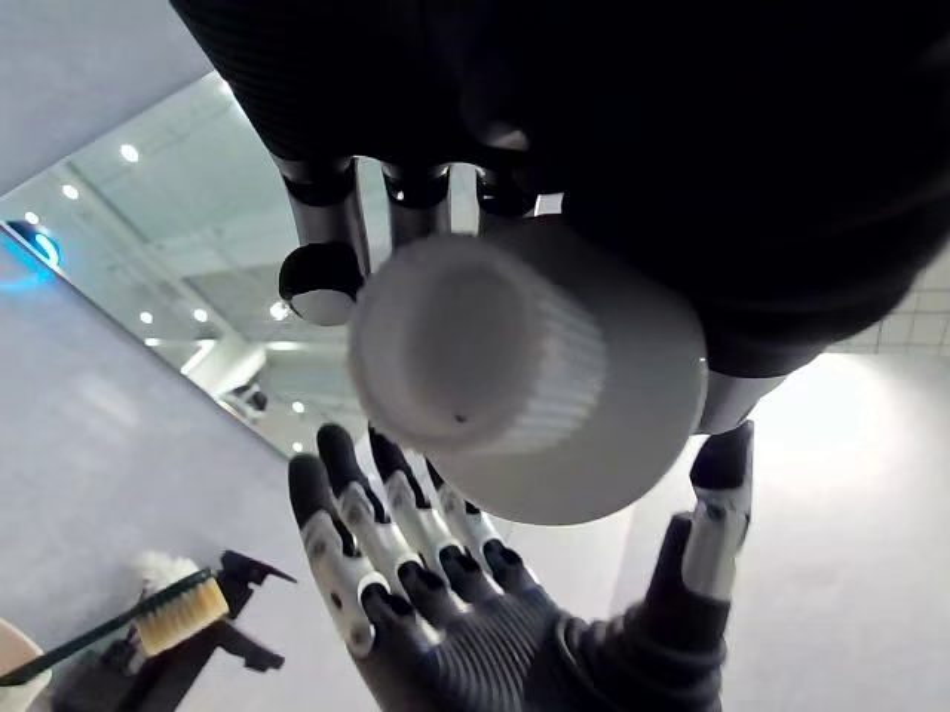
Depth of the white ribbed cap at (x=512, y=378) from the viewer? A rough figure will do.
6 centimetres

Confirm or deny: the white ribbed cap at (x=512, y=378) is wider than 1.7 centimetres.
yep

